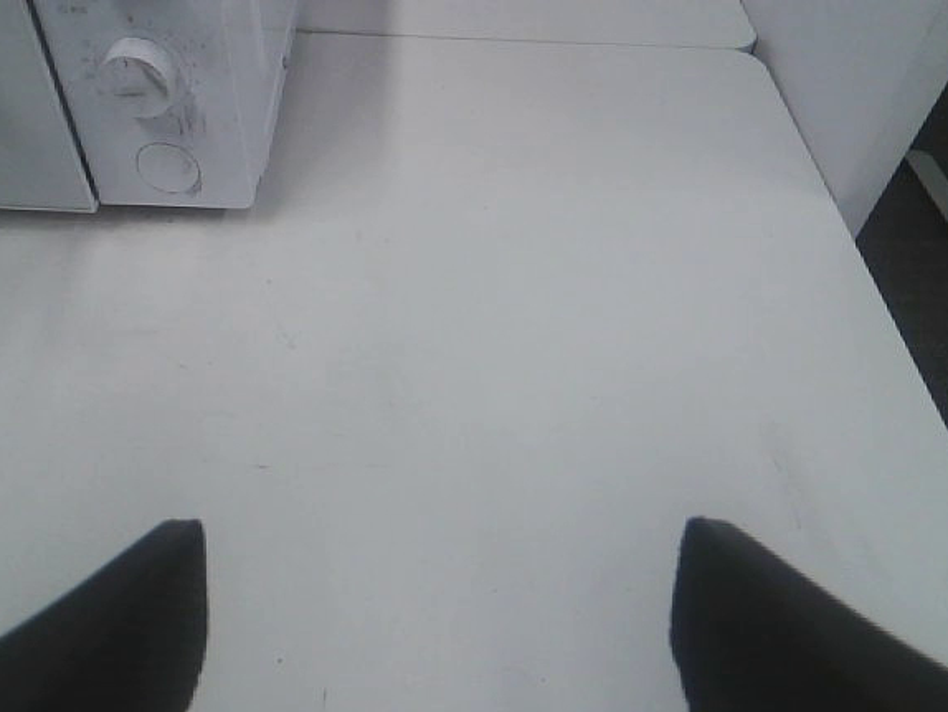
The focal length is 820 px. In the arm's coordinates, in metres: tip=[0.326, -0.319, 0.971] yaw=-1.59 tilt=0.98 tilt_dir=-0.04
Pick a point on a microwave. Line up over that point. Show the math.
Microwave: at (165, 85)
Where the gripper would land: below the image
Error right in the image ≈ -0.133 m
Error up in the image ≈ 0.322 m
Image right, in the arm's axes = (cos(yaw), sin(yaw)) = (cos(-1.59), sin(-1.59)) = (-0.019, -1.000)
Image up, in the arm's axes = (-sin(yaw), cos(yaw)) = (1.000, -0.019)
Move = error right * image right + error up * image up = -0.133 * (-0.019, -1.000) + 0.322 * (1.000, -0.019) = (0.325, 0.127) m
New position = tip + move = (0.326, -0.319) + (0.325, 0.127) = (0.651, -0.192) m
Distance to move = sqrt(0.325^2 + 0.127^2) = 0.349 m
Lined up before the move (within 0.02 m)? 0.349 >= 0.02, so no
